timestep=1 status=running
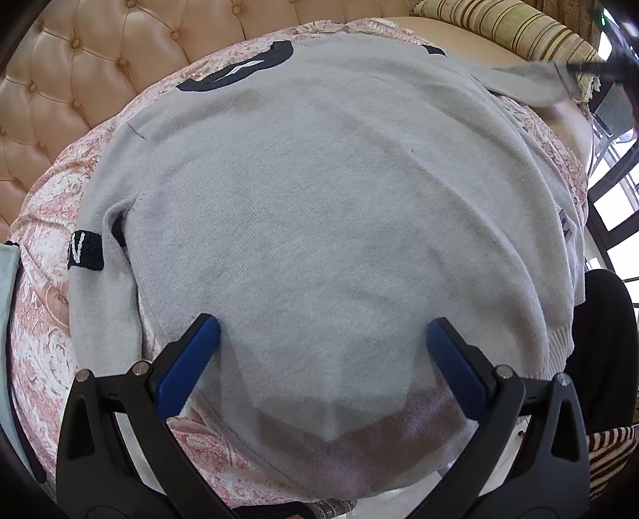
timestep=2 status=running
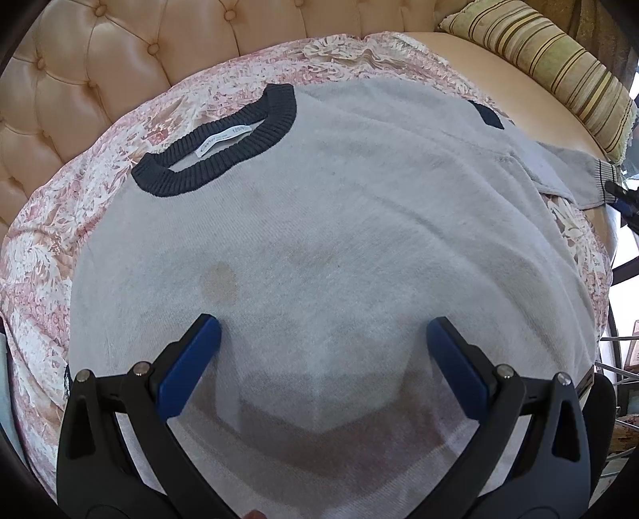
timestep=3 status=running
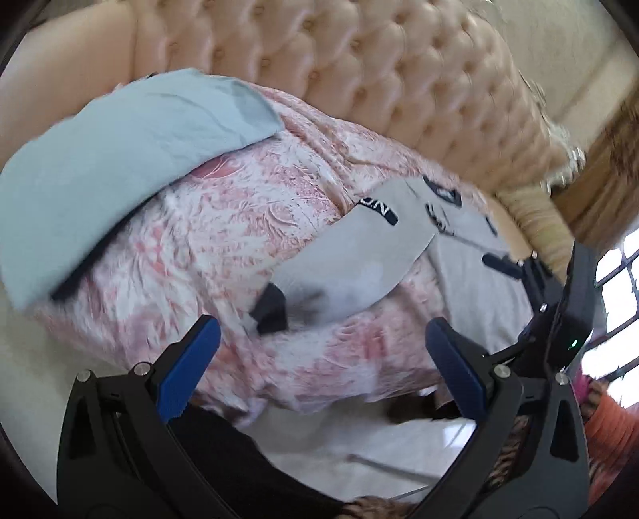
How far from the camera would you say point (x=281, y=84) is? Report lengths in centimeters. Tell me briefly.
Roughly 49.0 cm.
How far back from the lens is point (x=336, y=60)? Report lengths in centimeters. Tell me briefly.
Looks like 45.5 cm.
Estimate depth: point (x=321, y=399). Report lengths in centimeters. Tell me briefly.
It's 21.0 cm away.
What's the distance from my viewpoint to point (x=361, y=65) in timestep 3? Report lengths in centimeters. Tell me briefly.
It's roughly 46.7 cm from the lens.
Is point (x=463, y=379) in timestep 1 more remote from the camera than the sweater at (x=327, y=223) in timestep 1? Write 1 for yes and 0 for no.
0
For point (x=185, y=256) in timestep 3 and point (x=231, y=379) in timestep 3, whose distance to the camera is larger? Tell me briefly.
It's point (x=185, y=256) in timestep 3.
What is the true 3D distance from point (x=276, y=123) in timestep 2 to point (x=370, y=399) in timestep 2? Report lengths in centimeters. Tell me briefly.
It comes to 18.5 cm.
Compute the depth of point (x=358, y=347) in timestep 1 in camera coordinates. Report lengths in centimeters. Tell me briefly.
It's roughly 10.9 cm from the lens.
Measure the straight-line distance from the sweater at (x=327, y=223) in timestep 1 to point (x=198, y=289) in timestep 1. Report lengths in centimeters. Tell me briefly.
Best guess: 7.9 cm.
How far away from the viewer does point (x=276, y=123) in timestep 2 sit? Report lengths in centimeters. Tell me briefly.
Roughly 16.3 cm.
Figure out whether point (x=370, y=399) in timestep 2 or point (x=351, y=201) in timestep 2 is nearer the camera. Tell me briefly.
That would be point (x=370, y=399) in timestep 2.
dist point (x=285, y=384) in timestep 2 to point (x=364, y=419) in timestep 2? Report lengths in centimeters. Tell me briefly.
Straight line: 4.0 cm.
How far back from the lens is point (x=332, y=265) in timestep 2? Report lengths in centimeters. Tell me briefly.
The camera is 12.0 cm from point (x=332, y=265) in timestep 2.
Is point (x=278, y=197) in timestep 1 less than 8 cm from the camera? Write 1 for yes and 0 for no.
0
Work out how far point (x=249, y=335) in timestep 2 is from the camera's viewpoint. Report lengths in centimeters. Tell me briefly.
It's 10.9 cm away.
